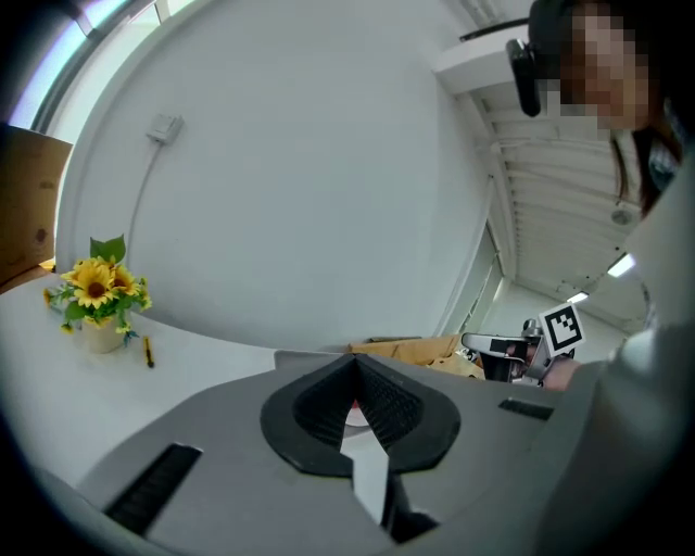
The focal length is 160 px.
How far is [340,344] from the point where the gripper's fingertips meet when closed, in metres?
0.734

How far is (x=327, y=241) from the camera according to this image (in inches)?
22.89

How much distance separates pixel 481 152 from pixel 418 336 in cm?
165.4

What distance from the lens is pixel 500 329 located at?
11.413ft

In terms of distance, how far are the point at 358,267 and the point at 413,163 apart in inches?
22.44

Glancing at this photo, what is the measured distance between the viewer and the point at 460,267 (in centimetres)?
128.5

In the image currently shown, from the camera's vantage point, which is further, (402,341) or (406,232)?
(402,341)

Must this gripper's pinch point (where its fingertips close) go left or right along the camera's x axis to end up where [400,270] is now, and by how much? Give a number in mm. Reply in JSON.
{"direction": "right", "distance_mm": 254}

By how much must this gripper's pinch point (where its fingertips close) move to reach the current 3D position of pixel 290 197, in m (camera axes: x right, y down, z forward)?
(-0.195, -0.303, 0.358)

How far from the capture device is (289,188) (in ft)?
1.501

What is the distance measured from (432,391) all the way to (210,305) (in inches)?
24.24

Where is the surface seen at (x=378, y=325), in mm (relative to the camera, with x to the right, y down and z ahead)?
(158, 274, 889)

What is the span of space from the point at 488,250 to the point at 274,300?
3036mm

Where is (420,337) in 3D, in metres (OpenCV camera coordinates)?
(0.579, 0.500, 1.242)

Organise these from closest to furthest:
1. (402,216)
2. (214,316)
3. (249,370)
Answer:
(249,370) < (214,316) < (402,216)

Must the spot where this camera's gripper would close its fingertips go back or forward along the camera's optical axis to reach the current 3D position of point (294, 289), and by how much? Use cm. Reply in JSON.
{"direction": "forward", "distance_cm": 46.2}

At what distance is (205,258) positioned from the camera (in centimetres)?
39.3

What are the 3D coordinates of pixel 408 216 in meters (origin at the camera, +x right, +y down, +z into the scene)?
(0.287, -0.295, 0.753)

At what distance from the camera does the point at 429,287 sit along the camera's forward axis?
3.486 ft

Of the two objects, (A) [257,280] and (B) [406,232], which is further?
(B) [406,232]

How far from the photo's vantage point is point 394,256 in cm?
78.7

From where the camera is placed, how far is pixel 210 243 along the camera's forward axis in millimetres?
389

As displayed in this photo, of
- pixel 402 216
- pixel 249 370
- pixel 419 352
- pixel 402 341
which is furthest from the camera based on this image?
pixel 419 352

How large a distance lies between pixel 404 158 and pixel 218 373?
987mm

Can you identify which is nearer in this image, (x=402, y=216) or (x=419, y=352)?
(x=402, y=216)

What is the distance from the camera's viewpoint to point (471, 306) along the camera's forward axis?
2.561m

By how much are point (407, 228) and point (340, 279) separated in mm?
426
